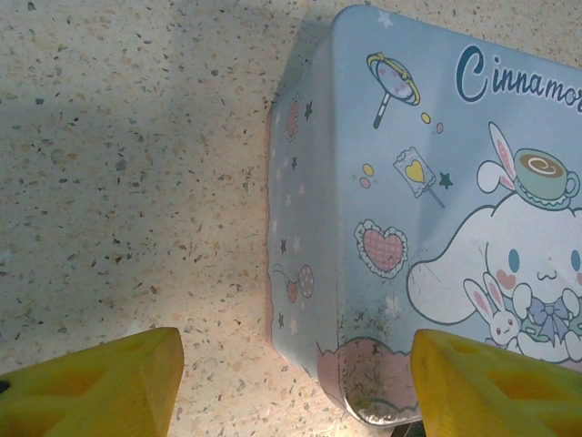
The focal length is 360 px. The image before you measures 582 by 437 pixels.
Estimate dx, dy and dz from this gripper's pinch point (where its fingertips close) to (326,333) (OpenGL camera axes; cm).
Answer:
(0.9, 0.1, -0.9)

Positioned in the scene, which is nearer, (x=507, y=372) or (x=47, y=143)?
(x=507, y=372)

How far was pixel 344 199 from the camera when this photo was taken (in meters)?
0.101

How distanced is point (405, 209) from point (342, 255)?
1.03 inches

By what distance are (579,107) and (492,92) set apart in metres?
0.053

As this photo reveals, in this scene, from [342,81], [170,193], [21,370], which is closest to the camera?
[21,370]

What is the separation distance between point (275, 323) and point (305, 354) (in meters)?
0.036

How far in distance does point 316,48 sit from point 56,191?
0.373ft

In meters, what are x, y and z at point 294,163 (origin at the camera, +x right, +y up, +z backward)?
(0.001, 0.021, -0.135)

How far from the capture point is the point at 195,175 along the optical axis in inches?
6.32

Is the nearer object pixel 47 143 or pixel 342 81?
pixel 342 81

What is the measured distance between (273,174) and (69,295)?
0.097 meters

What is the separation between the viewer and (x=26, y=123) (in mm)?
139

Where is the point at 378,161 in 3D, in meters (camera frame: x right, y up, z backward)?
(0.026, 0.017, -0.107)

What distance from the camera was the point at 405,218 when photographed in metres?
0.108

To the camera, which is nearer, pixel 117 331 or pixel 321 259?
pixel 321 259

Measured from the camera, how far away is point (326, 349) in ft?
0.335

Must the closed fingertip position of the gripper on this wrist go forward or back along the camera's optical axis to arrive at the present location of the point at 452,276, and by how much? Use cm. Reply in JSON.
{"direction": "forward", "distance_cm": 1.9}

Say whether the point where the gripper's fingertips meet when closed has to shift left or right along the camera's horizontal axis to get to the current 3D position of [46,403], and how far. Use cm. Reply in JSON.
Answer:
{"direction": "left", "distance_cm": 4.2}

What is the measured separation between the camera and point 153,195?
0.153m

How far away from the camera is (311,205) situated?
0.117 metres

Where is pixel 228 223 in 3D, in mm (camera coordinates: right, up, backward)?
(-29, -3, -163)

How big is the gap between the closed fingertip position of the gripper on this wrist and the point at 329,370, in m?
0.015

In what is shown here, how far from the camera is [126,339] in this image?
0.082m

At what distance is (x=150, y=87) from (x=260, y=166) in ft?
0.198

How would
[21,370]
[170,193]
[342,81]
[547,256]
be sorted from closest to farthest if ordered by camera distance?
1. [21,370]
2. [342,81]
3. [547,256]
4. [170,193]

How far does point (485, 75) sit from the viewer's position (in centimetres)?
12.9
